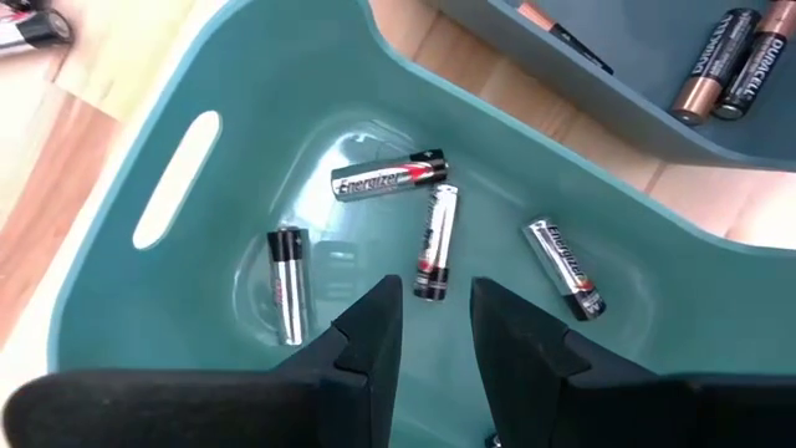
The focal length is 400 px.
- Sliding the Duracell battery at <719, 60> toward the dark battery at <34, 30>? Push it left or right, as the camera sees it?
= left
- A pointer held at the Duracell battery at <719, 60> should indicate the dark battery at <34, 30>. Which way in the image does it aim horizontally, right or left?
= left
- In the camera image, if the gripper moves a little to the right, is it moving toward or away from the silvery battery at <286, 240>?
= away from
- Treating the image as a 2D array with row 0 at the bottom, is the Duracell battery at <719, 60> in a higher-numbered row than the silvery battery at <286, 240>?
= yes
